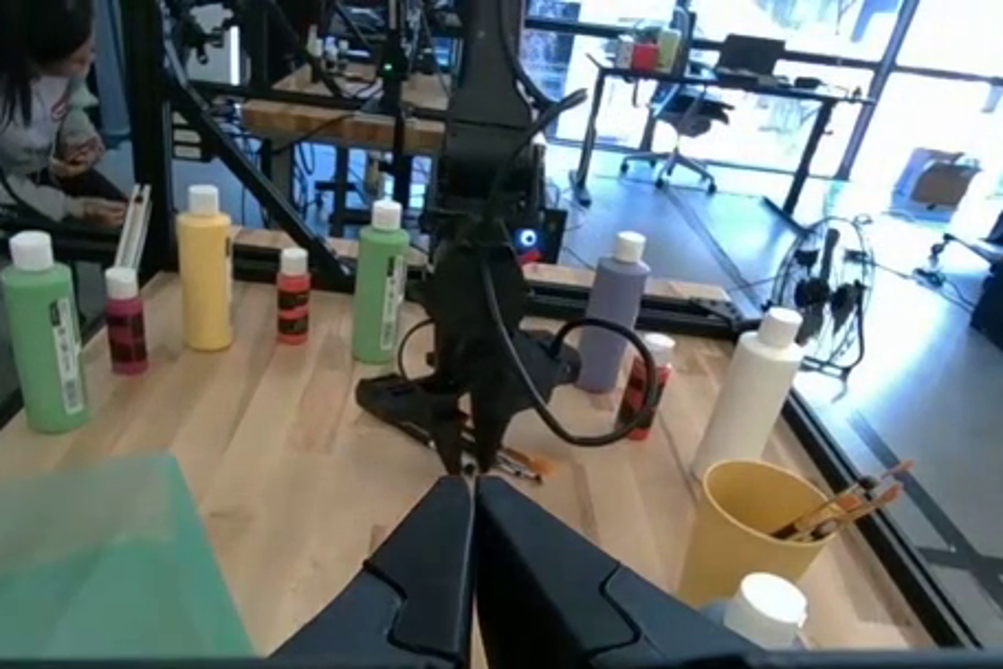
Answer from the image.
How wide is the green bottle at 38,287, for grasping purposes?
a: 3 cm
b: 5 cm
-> b: 5 cm
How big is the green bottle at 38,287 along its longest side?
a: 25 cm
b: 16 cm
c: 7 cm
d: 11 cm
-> b: 16 cm
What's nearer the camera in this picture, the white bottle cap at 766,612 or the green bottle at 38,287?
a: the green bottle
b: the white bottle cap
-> b: the white bottle cap
